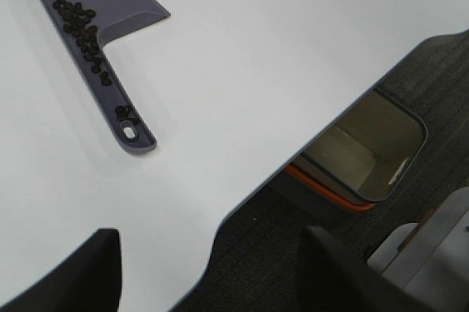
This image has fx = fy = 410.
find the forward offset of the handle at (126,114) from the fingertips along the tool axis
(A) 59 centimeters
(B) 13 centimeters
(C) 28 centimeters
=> (C)
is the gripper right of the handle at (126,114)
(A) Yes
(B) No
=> (A)
